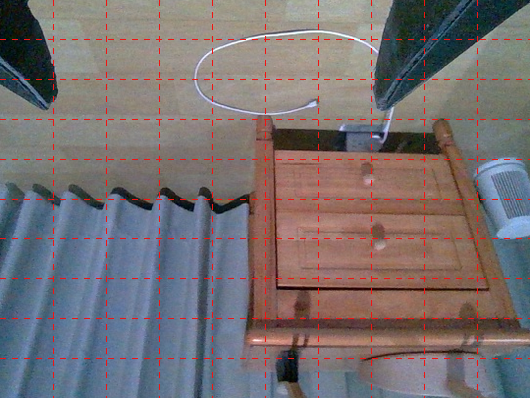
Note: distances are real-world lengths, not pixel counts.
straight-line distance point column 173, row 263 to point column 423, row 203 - 626 mm.
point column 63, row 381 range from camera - 861 mm.
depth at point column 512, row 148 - 1035 mm.
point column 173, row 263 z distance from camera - 1030 mm.
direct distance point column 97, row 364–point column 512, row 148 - 1160 mm.
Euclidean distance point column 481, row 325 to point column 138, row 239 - 816 mm.
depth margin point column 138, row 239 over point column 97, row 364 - 172 mm.
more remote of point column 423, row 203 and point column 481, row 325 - Point column 423, row 203.
